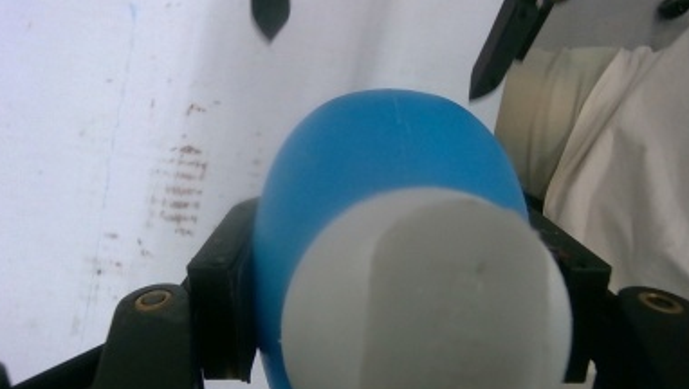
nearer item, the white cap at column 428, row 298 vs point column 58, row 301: the white cap at column 428, row 298
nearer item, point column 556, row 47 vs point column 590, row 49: point column 590, row 49
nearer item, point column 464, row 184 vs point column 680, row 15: point column 464, row 184
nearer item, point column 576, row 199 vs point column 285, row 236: point column 285, row 236
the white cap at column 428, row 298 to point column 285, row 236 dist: 3.2cm
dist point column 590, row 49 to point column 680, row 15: 87.7cm
